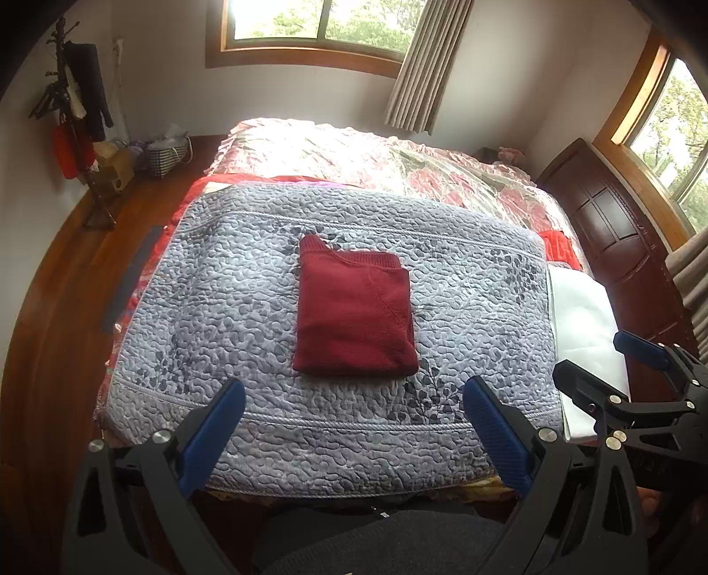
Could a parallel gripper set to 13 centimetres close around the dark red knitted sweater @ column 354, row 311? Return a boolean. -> False
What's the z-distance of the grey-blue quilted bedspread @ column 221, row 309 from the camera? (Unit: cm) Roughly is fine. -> Around 52 centimetres.
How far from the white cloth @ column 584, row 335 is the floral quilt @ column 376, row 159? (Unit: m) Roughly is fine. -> Around 1.23 metres.
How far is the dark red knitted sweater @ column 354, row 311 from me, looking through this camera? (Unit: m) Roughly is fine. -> Around 0.52 metres.
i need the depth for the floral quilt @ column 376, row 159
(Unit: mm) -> Around 1263 millimetres.
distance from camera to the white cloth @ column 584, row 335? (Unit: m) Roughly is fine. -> Around 0.65 metres.
